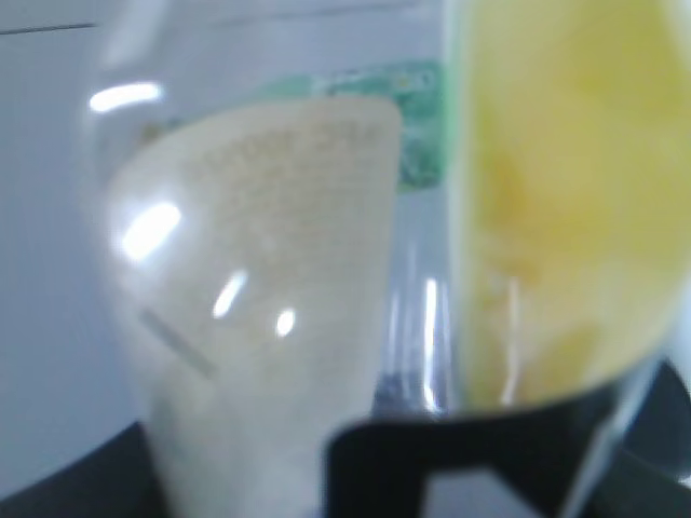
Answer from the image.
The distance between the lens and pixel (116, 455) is 0.07 meters.
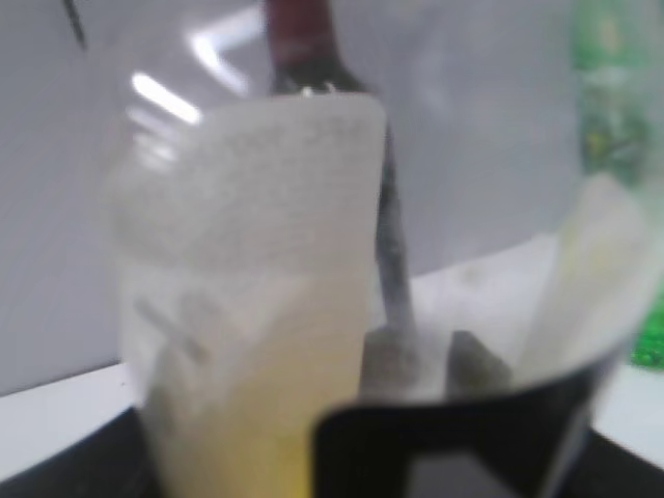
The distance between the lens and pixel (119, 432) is 0.08 meters.
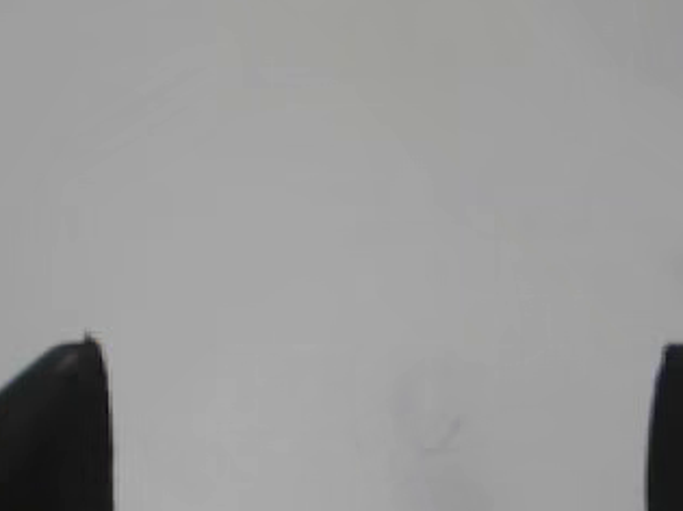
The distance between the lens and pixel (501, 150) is 0.36 meters.
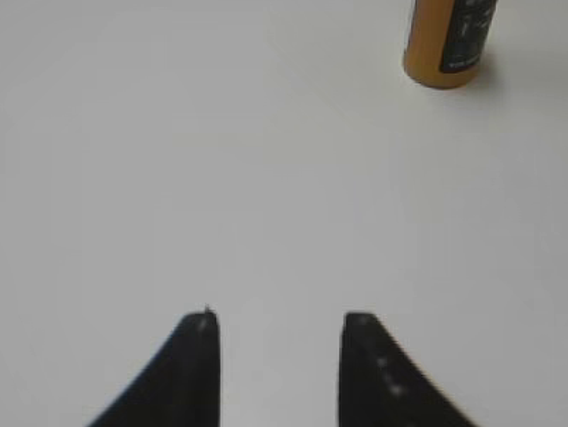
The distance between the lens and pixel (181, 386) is 0.09 meters.
